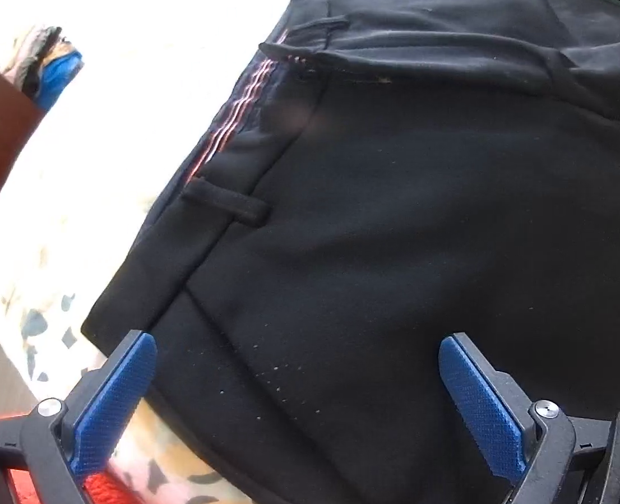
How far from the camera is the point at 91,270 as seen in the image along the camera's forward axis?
0.195m

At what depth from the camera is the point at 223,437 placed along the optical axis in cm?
11.8

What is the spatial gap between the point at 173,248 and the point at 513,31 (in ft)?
0.815

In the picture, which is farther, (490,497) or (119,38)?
(119,38)

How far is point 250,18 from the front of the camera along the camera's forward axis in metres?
0.291

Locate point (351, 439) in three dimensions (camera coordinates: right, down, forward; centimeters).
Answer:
(1.5, 6.4, 10.6)

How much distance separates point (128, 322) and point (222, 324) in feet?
0.167

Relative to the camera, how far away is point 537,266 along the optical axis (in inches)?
4.36

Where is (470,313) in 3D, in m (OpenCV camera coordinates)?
(0.057, 0.022, 0.113)

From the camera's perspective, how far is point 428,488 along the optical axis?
9.2 cm

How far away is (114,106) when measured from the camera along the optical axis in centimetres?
29.6

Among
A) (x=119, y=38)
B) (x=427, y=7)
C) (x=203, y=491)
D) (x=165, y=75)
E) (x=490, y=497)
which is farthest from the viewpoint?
(x=119, y=38)

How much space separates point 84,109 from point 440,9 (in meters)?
0.390

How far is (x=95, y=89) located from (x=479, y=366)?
47.2cm

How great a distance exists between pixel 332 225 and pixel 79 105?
15.62 inches

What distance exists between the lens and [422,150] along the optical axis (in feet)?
0.479

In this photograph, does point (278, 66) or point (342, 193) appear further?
point (278, 66)

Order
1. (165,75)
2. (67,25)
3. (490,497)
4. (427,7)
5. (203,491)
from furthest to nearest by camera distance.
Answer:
(67,25) > (165,75) > (427,7) > (203,491) > (490,497)

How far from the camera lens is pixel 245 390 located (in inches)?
4.88

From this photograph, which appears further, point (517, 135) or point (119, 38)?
point (119, 38)

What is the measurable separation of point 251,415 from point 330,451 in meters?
0.033

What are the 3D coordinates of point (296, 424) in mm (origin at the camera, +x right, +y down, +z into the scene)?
(-4, 62, 113)

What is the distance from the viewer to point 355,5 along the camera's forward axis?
215mm
